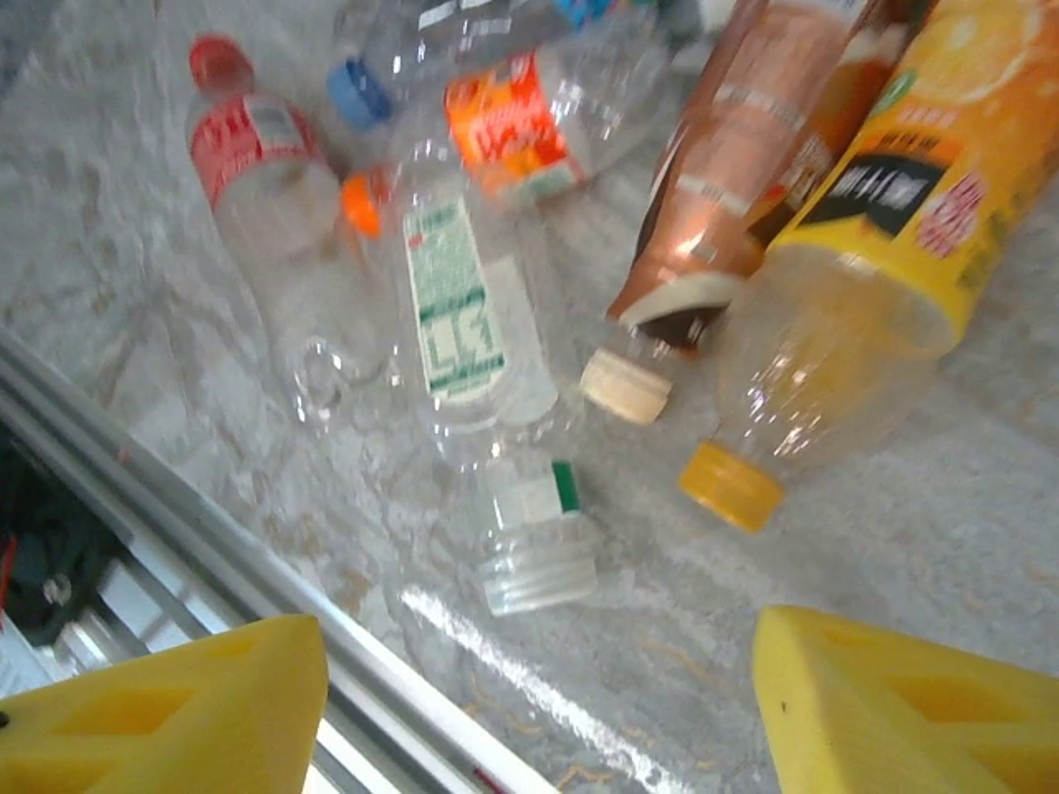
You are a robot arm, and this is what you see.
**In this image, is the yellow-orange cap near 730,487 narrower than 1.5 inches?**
Yes

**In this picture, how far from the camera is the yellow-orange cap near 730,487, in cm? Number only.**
19.6

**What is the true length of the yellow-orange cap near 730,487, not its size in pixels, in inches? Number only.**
1.1

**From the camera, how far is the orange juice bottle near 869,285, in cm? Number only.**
18.2

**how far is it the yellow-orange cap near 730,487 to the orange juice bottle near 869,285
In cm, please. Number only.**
7.0

